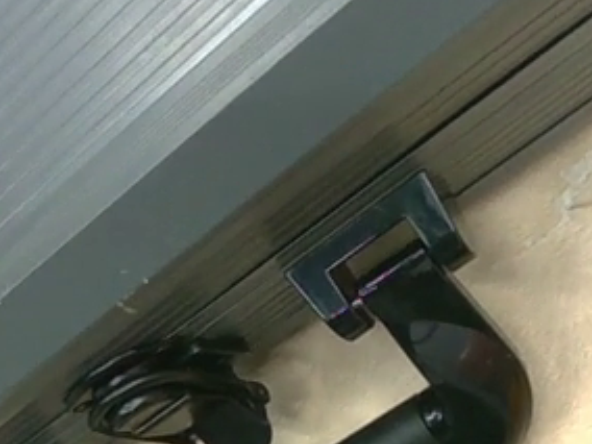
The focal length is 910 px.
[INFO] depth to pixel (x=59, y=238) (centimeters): 16.2
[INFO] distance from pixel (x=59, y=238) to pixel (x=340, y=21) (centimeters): 6.3
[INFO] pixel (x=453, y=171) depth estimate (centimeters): 19.6
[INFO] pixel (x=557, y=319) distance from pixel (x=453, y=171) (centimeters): 5.0
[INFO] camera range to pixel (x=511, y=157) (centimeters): 21.0
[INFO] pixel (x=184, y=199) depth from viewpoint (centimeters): 15.7
